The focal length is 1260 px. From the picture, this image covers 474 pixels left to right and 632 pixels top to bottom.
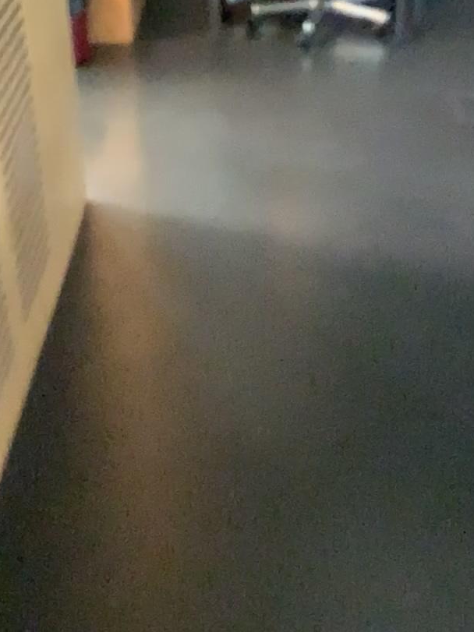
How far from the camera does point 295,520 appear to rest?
2.46 meters

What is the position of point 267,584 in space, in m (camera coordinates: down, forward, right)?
(0.49, 2.30, 0.05)

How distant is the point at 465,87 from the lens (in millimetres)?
4677

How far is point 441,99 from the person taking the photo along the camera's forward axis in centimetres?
457

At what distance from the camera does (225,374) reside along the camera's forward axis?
2.94m

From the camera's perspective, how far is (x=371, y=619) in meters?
2.20

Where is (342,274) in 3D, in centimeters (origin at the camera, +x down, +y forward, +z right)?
(-11, 337, 28)

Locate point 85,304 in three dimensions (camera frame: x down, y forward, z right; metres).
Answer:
(-0.03, 3.24, -0.39)

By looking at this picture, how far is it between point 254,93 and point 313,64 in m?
0.42

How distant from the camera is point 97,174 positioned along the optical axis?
4001 mm

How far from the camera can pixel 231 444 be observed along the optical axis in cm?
269

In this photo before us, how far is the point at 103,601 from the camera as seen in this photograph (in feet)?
7.42

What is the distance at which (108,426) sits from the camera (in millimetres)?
2756
